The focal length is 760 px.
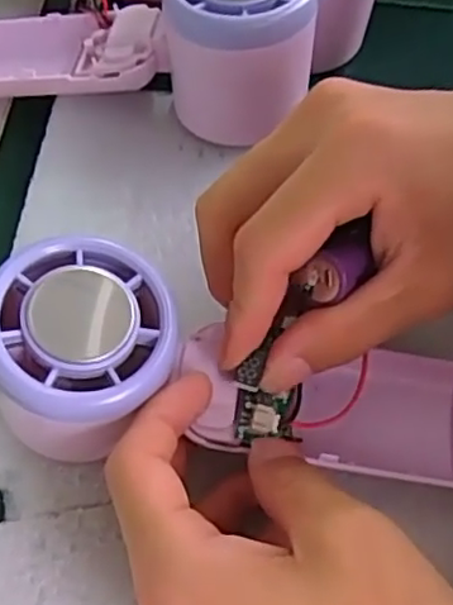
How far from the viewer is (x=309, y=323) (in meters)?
0.22

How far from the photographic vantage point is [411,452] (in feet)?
0.79

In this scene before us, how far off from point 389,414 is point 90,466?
0.10 meters

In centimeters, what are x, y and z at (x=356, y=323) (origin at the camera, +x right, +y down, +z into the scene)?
(3.8, 0.6, 22.2)

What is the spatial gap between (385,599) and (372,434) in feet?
0.27

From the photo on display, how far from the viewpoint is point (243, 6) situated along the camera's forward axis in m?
0.27

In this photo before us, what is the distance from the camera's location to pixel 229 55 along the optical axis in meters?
0.28

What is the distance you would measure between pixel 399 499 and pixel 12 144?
8.26 inches

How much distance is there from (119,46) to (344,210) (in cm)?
14.0

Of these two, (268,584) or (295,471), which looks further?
(295,471)

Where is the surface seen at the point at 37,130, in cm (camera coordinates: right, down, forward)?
(-7.8, -7.0, 31.7)

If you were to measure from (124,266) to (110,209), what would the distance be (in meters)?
0.08

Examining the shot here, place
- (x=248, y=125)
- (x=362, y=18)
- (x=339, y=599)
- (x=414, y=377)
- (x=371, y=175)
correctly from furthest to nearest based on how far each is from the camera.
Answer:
(x=362, y=18), (x=248, y=125), (x=414, y=377), (x=371, y=175), (x=339, y=599)

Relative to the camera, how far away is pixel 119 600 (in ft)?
0.74

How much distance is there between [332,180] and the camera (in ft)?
0.66

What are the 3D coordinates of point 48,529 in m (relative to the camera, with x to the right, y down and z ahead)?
(-0.057, 0.072, 0.234)

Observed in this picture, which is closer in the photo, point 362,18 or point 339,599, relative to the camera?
point 339,599

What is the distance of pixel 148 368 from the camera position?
212 millimetres

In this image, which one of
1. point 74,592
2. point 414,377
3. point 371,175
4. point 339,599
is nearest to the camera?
point 339,599

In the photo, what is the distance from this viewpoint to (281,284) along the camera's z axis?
0.21 metres

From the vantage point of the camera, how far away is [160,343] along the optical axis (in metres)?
0.22

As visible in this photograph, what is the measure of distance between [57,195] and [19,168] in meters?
0.03

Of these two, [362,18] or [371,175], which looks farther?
[362,18]
